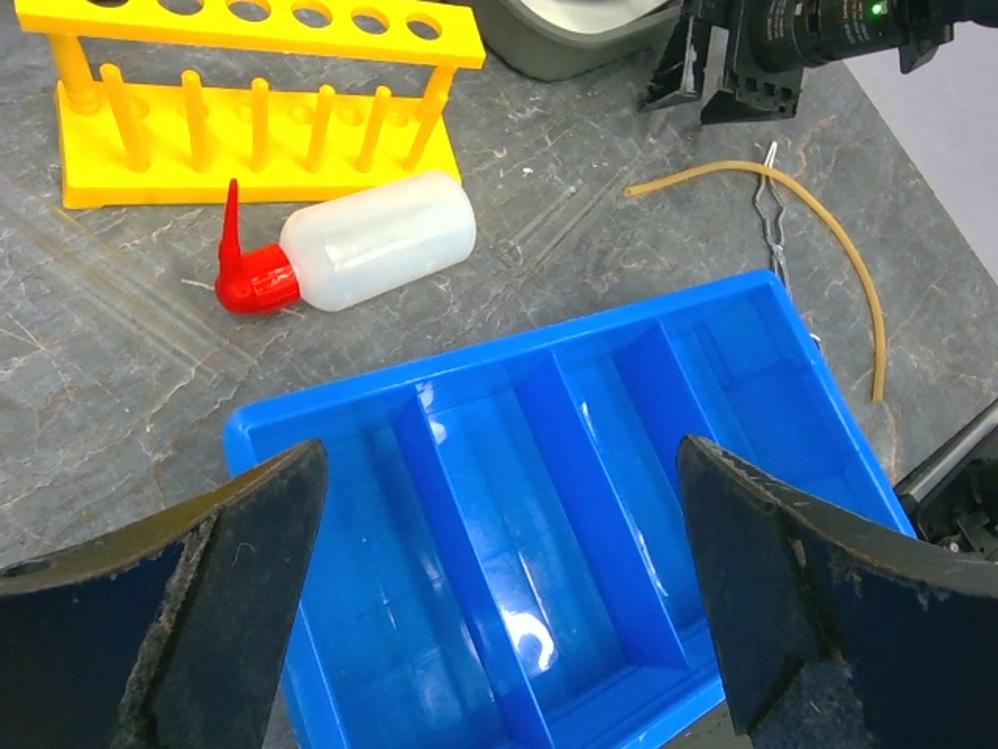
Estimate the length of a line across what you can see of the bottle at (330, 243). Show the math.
Physical span ≈ 14.4 cm
Edges: (218, 248), (474, 238)
Span in pixels = √((474 - 218)² + (248 - 238)²) = 256 px
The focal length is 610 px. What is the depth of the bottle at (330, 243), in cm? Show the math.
Depth = focal length · physical span / span in pixels = 610 · 14.4 / 256 = 34.3 cm
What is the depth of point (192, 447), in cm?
31.5
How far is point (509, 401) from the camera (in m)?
0.38
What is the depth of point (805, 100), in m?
0.65
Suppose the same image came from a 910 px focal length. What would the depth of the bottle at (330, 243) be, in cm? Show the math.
Depth = focal length · physical span / span in pixels = 910 · 14.4 / 256 = 51.2 cm
